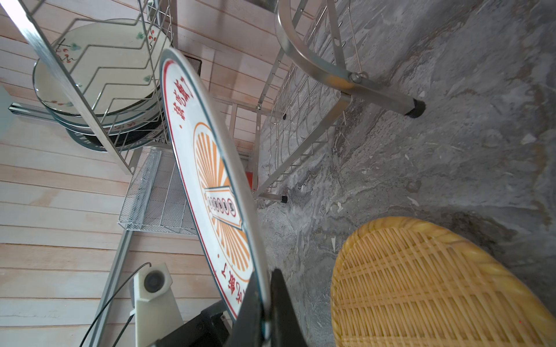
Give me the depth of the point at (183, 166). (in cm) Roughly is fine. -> The point at (183, 166) sits about 18 centimetres away.
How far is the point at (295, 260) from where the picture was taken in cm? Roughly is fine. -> Looks like 38 centimetres.
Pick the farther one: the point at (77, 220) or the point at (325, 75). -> The point at (77, 220) lies farther out.
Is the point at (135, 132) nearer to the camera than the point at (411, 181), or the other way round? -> Should be the point at (411, 181).
